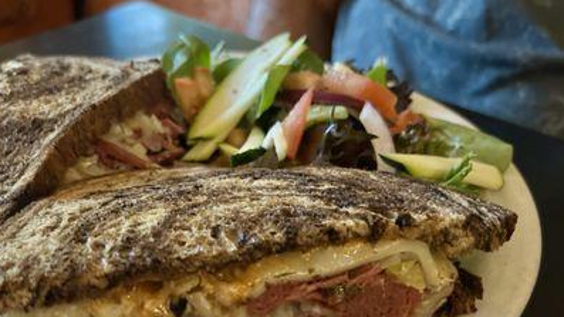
Could you estimate how far the sandwich half @ column 203, row 277 is from the camera?
11.5 inches
How much more distant than the marble rye bread @ column 191, row 230 is the cucumber slice @ column 445, row 168?
2.9 inches
Say which is nearer to the lens: point column 264, row 300 or point column 128, row 138.
point column 264, row 300
From where this photo was taken, how far away is the mixed greens?
15.7 inches
